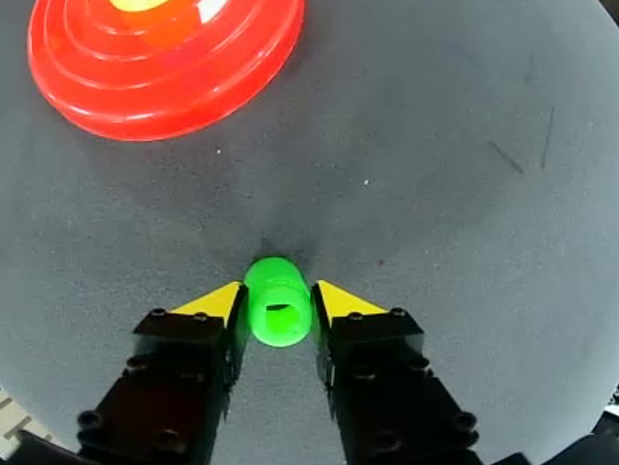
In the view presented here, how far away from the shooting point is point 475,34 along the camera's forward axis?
0.546 feet

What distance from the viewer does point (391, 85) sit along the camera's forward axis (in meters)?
0.159

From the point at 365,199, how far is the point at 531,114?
146 millimetres

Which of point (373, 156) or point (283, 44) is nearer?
point (283, 44)

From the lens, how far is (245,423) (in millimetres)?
160

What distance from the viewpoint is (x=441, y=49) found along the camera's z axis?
16.3 cm

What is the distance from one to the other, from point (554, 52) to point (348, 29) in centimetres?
19.5

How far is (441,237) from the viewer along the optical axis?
16.8cm

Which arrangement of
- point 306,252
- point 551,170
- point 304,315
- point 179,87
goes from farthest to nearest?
point 551,170, point 306,252, point 179,87, point 304,315

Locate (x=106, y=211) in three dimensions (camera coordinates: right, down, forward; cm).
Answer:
(-10.4, -0.7, 14.2)

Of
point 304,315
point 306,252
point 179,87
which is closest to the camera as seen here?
point 304,315

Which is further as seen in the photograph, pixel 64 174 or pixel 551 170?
pixel 551 170

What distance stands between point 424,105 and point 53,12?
225 mm

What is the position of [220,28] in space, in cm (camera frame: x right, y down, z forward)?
(-4.2, -9.4, 12.3)

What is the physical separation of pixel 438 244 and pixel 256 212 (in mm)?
99

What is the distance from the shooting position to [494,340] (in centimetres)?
18.0

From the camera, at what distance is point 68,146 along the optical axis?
13.5cm

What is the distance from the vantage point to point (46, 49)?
107mm

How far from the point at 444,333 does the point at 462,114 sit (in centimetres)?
13.1

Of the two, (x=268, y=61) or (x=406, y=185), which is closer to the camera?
(x=268, y=61)

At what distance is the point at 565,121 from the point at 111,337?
343 millimetres

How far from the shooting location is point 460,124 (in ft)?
0.548

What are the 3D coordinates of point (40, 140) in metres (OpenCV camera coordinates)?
(-0.156, -0.045, 0.131)
